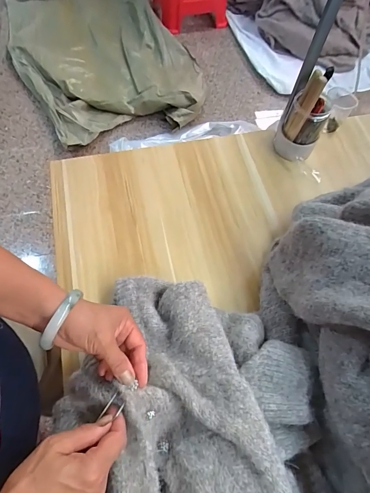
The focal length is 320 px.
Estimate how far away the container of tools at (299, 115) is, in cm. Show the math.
Endpoints: (331, 66), (285, 159)
Physical span ≈ 20.7 cm
Span in the image = √((331 - 285)² + (159 - 66)²) = 104 px
Depth = focal length · physical span / span in the image = 320 · 20.7 / 104 = 63.7 cm
